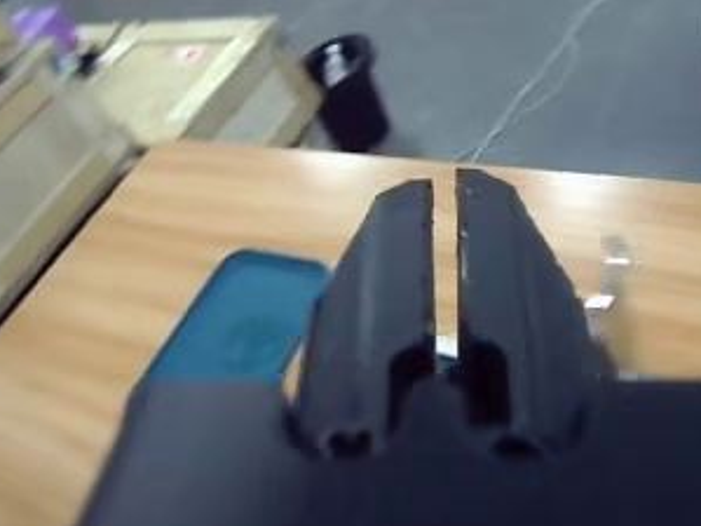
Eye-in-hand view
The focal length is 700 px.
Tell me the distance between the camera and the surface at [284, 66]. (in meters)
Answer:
1.62
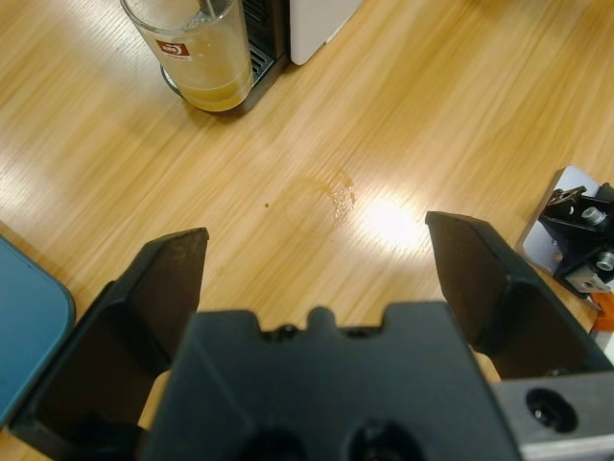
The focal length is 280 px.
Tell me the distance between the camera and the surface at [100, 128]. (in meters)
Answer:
0.26
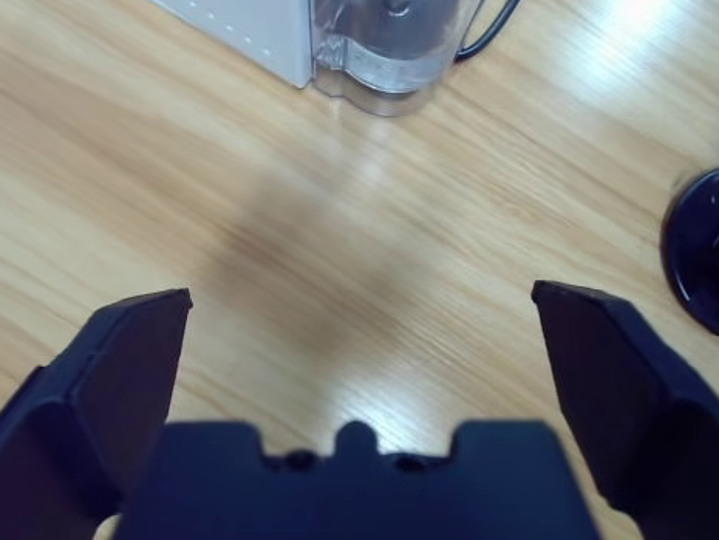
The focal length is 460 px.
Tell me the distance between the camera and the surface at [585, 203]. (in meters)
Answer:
0.28
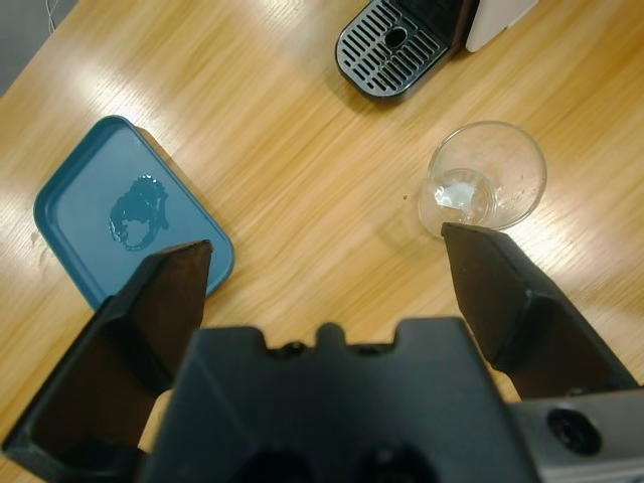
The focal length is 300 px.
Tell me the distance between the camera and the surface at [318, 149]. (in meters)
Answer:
0.30
